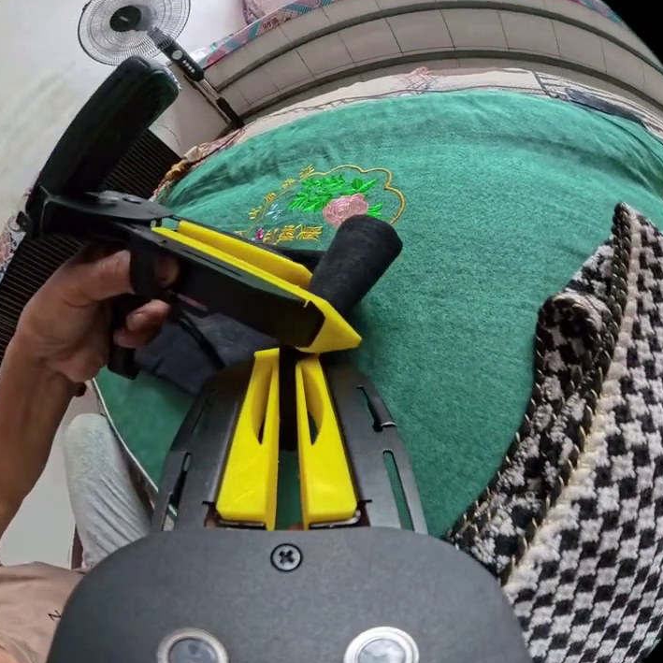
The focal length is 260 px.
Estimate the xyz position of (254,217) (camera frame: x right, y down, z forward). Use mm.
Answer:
(-140, -219, 464)

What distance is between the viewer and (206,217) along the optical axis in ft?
1.854

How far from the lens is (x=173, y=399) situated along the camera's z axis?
34.7 cm

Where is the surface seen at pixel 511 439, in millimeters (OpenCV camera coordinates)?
(142, 78, 168)

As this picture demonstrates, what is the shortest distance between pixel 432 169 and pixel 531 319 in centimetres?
24.2

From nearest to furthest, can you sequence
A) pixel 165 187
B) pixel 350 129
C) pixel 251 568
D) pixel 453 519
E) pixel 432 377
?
pixel 251 568 → pixel 453 519 → pixel 432 377 → pixel 350 129 → pixel 165 187

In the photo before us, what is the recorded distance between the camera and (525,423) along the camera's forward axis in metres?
0.165

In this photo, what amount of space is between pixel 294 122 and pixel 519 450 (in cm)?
78.2

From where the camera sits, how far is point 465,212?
268 mm

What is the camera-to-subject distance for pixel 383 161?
1.229 feet

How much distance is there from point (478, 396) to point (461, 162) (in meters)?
0.307

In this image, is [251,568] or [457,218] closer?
[251,568]

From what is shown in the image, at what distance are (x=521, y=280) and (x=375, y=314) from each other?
0.149 meters

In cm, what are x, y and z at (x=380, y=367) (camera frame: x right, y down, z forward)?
(4.6, 3.2, 24.4)

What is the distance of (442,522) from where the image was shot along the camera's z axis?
0.530 feet

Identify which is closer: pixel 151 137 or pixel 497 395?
pixel 497 395

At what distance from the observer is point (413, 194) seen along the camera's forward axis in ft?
1.026

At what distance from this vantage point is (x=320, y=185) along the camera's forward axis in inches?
16.26

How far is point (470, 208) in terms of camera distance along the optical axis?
267 millimetres

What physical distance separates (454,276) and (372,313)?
0.300ft

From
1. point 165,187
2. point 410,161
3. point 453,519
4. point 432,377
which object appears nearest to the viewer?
point 453,519

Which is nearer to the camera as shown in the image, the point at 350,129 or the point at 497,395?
the point at 497,395

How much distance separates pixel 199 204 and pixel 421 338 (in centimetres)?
73.2
